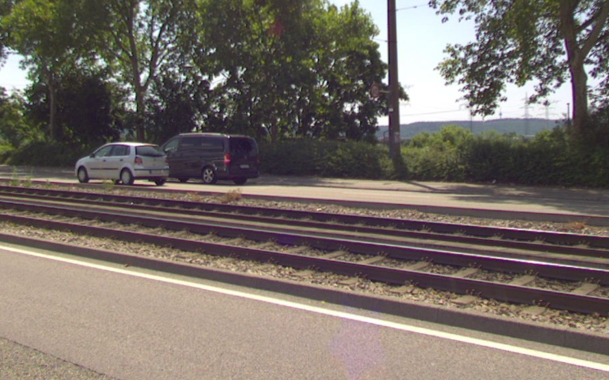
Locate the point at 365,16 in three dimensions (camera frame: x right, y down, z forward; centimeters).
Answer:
(296, -820, 3279)

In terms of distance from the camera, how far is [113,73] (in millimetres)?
43493

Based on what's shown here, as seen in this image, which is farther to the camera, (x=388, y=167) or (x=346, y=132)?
(x=346, y=132)

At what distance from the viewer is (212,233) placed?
11459mm

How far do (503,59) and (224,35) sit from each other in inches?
535

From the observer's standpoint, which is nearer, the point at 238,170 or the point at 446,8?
the point at 238,170

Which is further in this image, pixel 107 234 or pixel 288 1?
pixel 288 1

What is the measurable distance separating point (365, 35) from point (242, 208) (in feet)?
67.3

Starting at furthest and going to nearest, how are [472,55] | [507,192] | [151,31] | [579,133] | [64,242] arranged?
[151,31], [472,55], [579,133], [507,192], [64,242]

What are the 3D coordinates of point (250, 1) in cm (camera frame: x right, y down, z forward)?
(-291, -979, 3581)

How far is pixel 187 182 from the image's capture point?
22.7 meters

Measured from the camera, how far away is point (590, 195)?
21714 mm

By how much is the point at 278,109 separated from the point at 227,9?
5423 mm

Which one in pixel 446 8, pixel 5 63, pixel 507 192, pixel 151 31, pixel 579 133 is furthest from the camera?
pixel 5 63

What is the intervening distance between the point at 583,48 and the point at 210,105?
22957 mm

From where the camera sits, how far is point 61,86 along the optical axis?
48.3 meters

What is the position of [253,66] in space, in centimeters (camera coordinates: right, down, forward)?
(-255, -592, 3328)

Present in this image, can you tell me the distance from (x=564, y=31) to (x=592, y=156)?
478 cm

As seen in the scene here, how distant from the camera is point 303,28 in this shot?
34830 millimetres

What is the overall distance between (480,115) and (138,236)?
805 inches

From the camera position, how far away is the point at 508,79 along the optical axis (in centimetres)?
2763

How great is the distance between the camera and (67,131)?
50.9 metres

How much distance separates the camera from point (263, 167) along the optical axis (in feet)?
78.0
